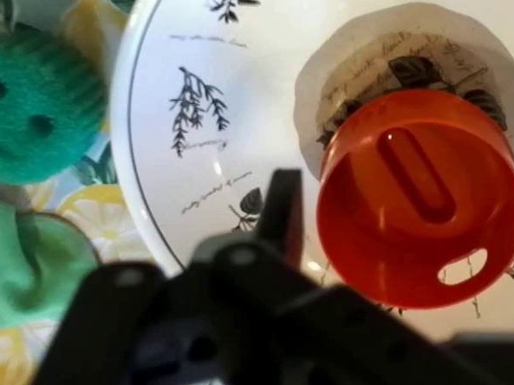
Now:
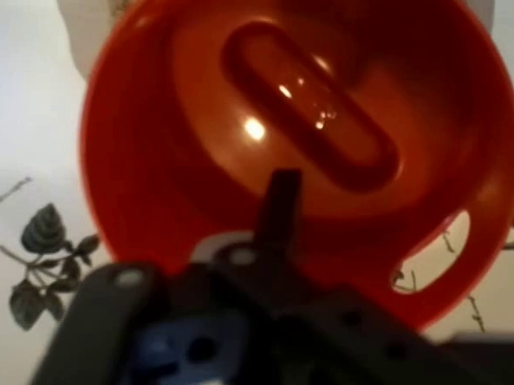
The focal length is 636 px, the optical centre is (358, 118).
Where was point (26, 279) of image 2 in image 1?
[238, 226]
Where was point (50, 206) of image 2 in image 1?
[257, 189]
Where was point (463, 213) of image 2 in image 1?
[484, 248]
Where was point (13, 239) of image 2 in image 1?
[236, 203]
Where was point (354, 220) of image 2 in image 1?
[423, 237]
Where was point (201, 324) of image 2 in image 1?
on the gripper
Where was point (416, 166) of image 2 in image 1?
[463, 217]
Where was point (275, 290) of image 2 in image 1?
on the gripper
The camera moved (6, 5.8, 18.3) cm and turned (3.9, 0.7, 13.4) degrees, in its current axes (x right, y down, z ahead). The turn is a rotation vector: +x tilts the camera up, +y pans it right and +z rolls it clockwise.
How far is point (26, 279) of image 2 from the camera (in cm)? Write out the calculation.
Same point in image 1: (238, 226)
Lens distortion: small
With the camera's turn undone = (238, 226) rotated by (-3.9, -0.7, -13.4) degrees = (262, 297)
Parallax in x = 262 - 26 = 236 px
Pixels from centre = 262 - 358 = -96 px
Depth = (focal length * move right - pixels from centre * move ahead) / parallax = (636 * 6 - (-96) * 18.3) / 236 = (3816 - (-1756.8)) / 236 = 5572.8 / 236 = 23.6 cm
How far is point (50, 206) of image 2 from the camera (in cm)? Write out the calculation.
Same point in image 1: (257, 189)
Lens distortion: small
With the camera's turn undone = (257, 189) rotated by (-3.9, -0.7, -13.4) degrees = (272, 256)
Parallax in x = 272 - 50 = 222 px
Pixels from centre = 272 - 358 = -86 px
Depth = (focal length * move right - pixels from centre * move ahead) / parallax = (636 * 6 - (-86) * 18.3) / 222 = (3816 - (-1573.8)) / 222 = 5389.8 / 222 = 24.3 cm
